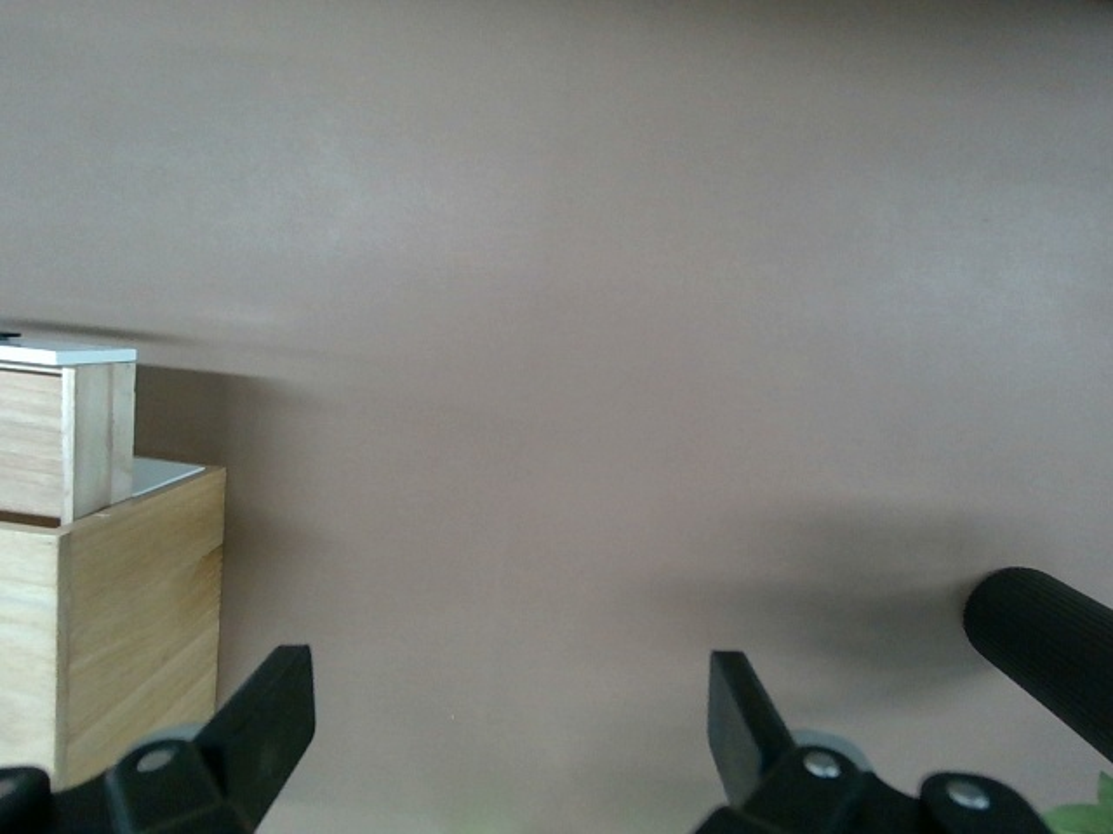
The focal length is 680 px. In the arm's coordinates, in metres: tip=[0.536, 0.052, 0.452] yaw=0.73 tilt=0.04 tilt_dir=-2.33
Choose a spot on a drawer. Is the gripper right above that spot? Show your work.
Drawer: at (70, 436)
Spot straight below the gripper: (564, 426)
Error right in the picture ≈ -0.327 m
Error up in the picture ≈ 0.017 m
Picture right, in the arm's axes = (cos(yaw), sin(yaw)) = (cos(0.73), sin(0.73)) = (0.745, 0.667)
Picture up, in the arm's axes = (-sin(yaw), cos(yaw)) = (-0.667, 0.745)
Move = error right × picture right + error up × picture up = -0.327 × (0.745, 0.667) + 0.017 × (-0.667, 0.745) = (-0.255, -0.205) m
Goal = tip + move = (0.536, 0.052) + (-0.255, -0.205) = (0.281, -0.153) m
Length of the move = √((-0.255)² + (-0.205)²) = 0.327 m
Lined up (within 0.02 m)? 0.327 ≥ 0.02, so no
